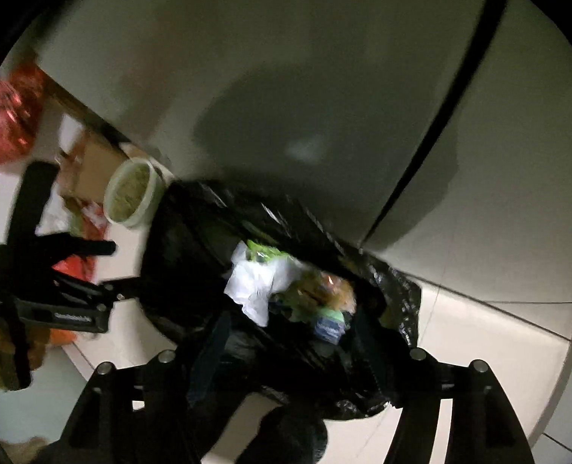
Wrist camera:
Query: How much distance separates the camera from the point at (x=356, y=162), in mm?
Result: In camera coordinates, the point at (x=356, y=162) has a depth of 171 millimetres.
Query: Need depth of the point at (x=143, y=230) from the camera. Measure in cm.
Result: In camera coordinates, the point at (x=143, y=230) has a depth of 80.8 centimetres.
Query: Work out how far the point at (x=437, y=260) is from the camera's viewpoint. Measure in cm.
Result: The point at (x=437, y=260) has a depth from the camera of 32.2 centimetres.
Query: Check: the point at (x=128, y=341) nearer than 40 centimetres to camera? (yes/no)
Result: no
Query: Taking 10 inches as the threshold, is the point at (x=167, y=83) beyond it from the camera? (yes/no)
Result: no
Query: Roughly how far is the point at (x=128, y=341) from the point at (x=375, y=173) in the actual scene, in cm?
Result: Measured in 3D, the distance from the point at (x=128, y=341) to the point at (x=375, y=173) is 98.8 centimetres.
